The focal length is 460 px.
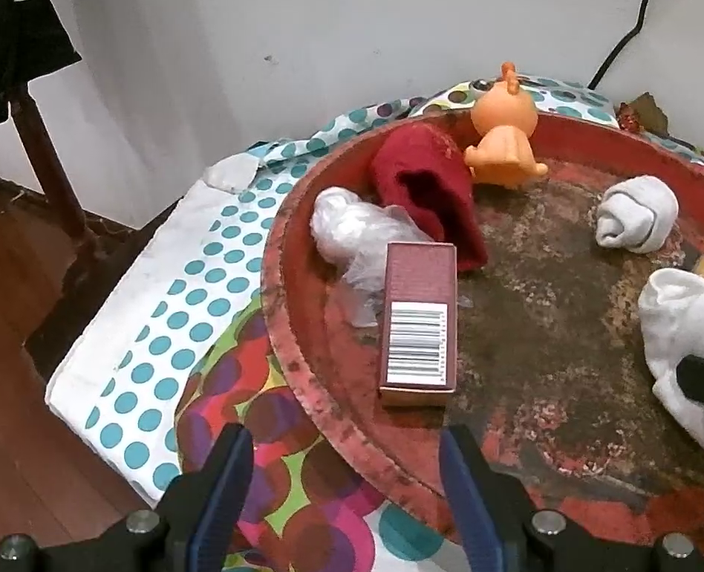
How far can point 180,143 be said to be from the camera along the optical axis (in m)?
0.85

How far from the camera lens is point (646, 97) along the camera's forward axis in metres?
0.38

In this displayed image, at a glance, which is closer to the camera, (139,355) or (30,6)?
(139,355)

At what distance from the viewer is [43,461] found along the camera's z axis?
2.746ft

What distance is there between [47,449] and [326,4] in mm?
1075

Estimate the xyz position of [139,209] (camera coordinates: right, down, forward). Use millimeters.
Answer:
(-568, -210, 1123)

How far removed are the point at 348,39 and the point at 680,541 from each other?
609 mm

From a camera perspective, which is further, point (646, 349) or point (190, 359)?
point (190, 359)

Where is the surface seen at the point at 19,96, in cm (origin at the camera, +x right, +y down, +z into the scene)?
(-62.6, -37.2, 64.1)

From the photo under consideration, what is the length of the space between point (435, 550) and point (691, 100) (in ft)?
1.62

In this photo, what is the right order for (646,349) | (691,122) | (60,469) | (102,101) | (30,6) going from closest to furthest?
(646,349)
(691,122)
(30,6)
(60,469)
(102,101)

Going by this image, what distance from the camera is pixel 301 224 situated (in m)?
0.24

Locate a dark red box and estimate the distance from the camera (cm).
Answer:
(418, 333), 17.0 cm

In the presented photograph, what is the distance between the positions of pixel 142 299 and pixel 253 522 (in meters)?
0.37

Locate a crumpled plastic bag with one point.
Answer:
(352, 229)

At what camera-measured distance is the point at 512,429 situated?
17.5cm

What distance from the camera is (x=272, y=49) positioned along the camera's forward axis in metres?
0.60

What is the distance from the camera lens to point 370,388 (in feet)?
0.64

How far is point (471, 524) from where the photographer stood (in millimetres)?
82
